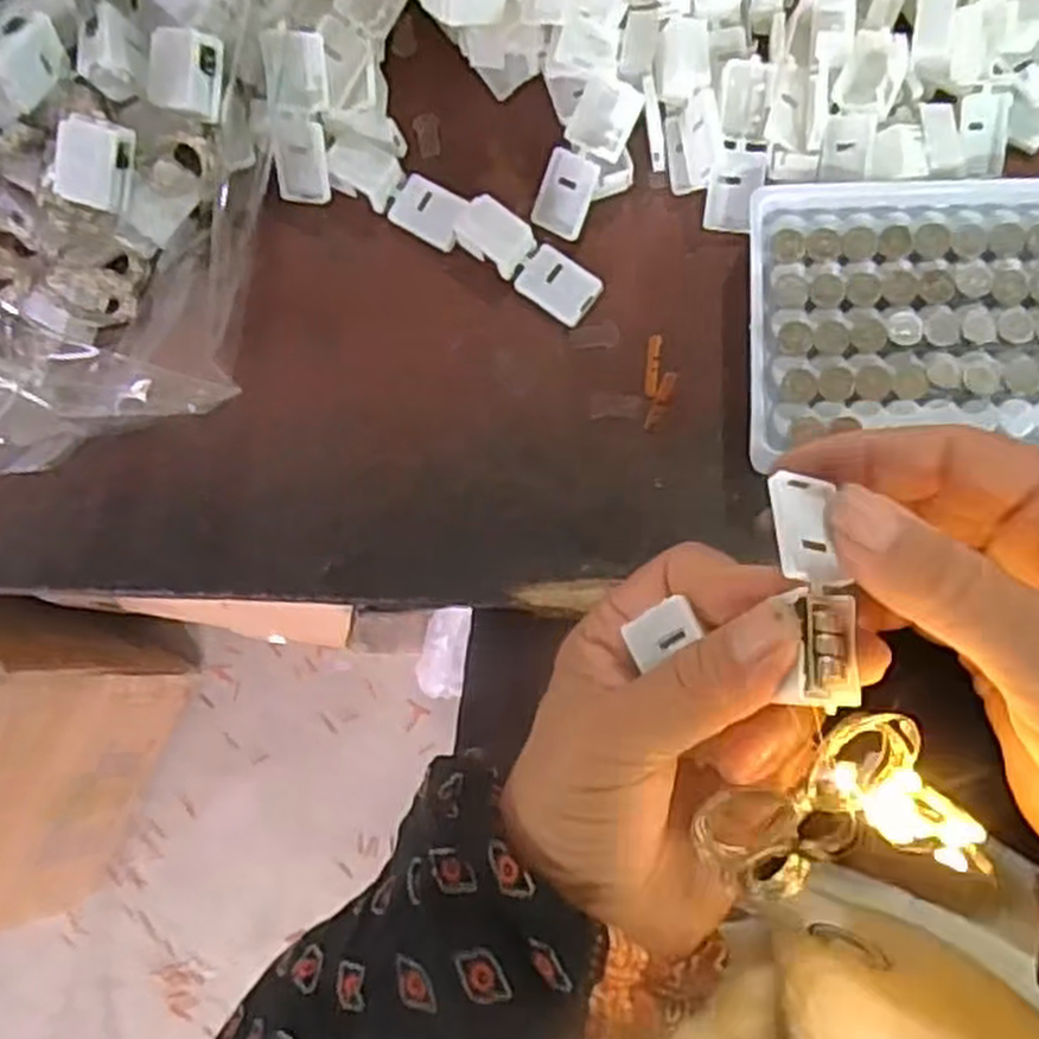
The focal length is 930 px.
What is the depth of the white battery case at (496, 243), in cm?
33.4
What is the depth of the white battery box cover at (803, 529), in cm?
22.4
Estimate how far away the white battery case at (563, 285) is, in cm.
33.3
